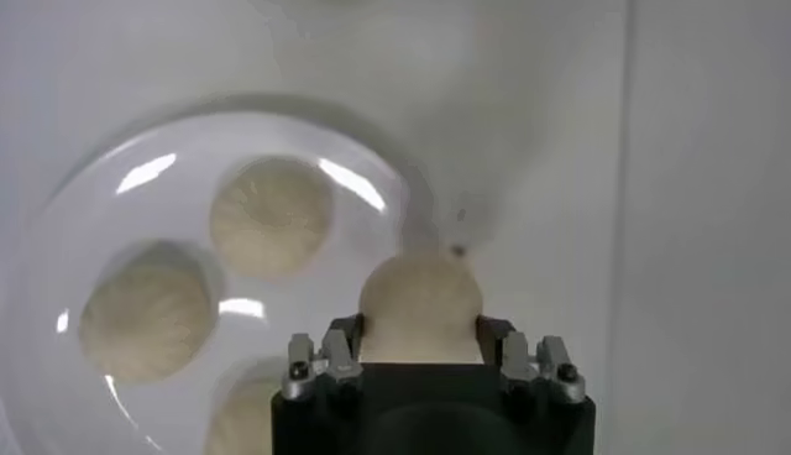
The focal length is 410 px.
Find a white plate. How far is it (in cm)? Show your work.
Position in the image: (136, 200)
Endpoints: (81, 172), (265, 374)
Size in the image = sqrt((265 - 81)**2 + (374 - 172)**2) = 273 px
Actual size ~ 19.2 cm
Distance = focal length * actual size / size in the image = 410 * 19.2 / 273 = 28.8 cm
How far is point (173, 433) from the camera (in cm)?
30.3
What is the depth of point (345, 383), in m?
0.147
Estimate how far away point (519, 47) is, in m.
0.353
